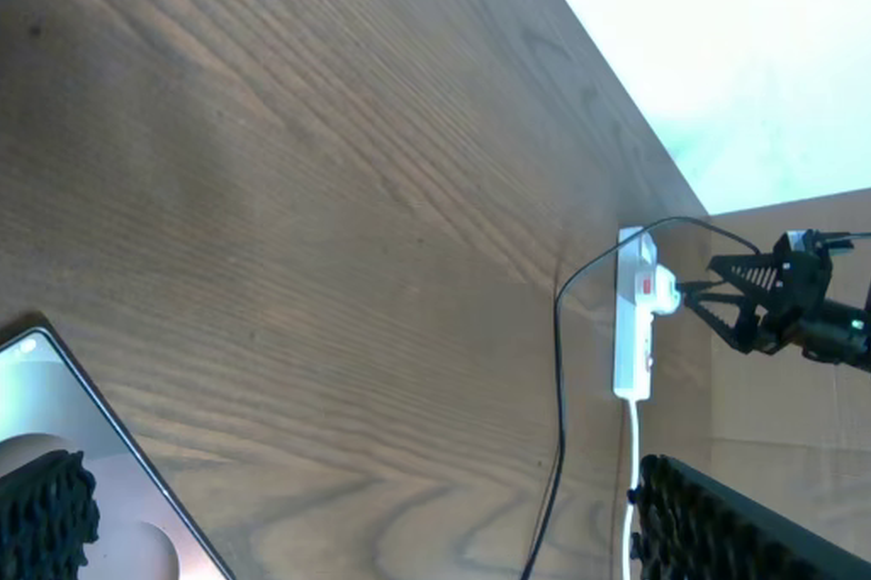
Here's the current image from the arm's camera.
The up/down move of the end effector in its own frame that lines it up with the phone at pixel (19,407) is 2.1 inches down.
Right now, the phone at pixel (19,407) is 6.5 inches from the gripper tips.
